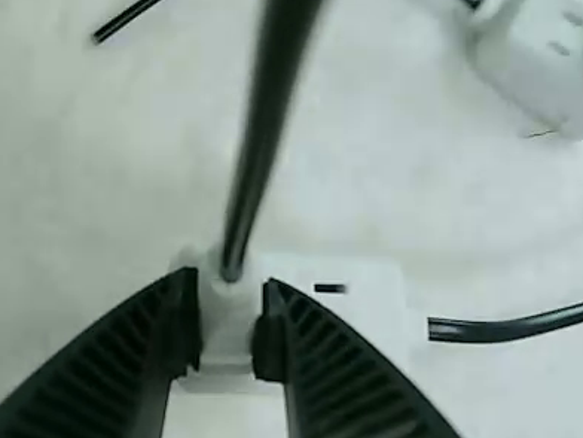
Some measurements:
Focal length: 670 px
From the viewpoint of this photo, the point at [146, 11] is 19.6 centimetres away.
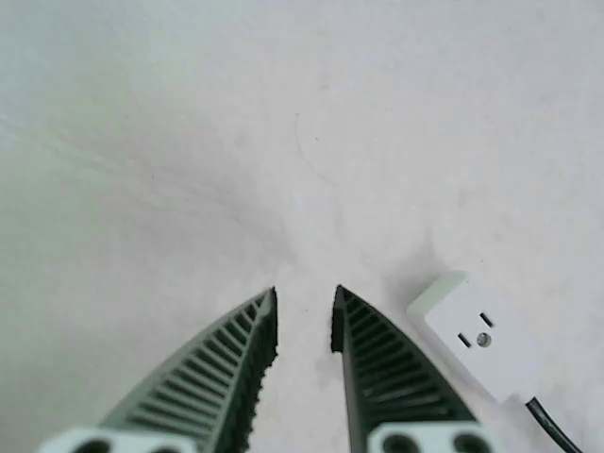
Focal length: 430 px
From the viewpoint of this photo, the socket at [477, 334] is 15.5 centimetres away.
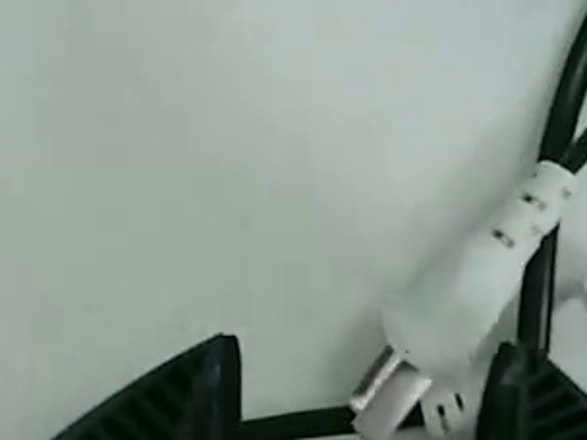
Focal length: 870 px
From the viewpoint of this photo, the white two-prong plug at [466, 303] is 15.4 centimetres away.
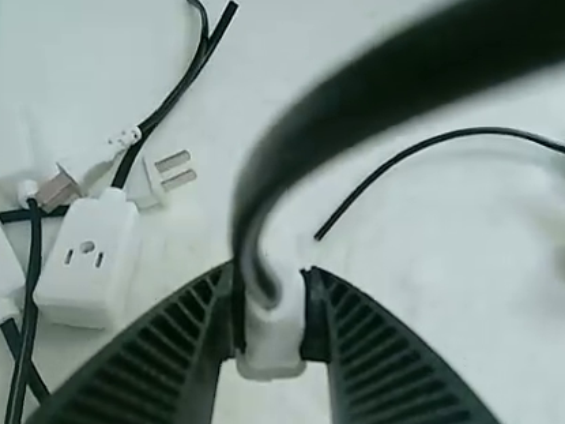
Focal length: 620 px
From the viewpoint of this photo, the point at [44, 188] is 27.2 centimetres away.
